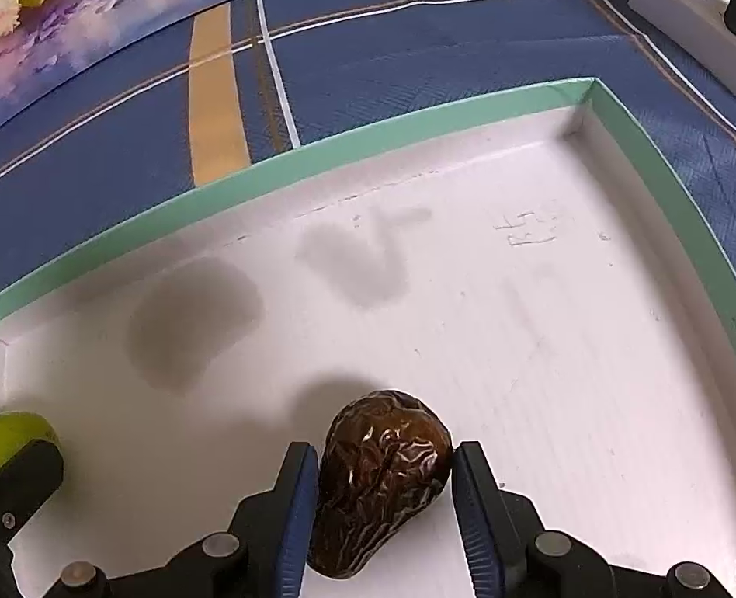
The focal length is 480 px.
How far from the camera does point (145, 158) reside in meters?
0.204

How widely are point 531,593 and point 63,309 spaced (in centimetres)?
20.2

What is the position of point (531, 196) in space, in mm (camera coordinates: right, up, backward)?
(61, 39, -168)

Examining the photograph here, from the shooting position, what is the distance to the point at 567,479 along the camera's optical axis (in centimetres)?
12.8

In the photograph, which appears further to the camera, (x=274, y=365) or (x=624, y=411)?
(x=274, y=365)

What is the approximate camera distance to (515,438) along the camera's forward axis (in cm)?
13.6

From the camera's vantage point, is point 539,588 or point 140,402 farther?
point 140,402

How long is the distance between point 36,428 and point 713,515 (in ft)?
0.777

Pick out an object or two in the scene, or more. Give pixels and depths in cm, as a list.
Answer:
- wrinkled brown date [377, 478]: 10.8 cm
- tray [685, 209]: 13.1 cm
- power strip [715, 39]: 17.7 cm

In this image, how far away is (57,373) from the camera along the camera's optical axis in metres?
0.170

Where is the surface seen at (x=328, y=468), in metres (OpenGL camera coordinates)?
(-0.010, -0.043, -0.116)

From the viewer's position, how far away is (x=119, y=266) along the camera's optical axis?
0.566 feet

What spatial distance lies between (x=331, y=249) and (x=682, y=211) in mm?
124

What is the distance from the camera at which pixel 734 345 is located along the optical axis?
0.119m

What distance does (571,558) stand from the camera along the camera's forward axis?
0.065m

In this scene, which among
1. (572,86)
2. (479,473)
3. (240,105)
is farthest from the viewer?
(240,105)

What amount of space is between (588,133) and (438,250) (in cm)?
8.0

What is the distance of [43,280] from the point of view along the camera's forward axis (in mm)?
164
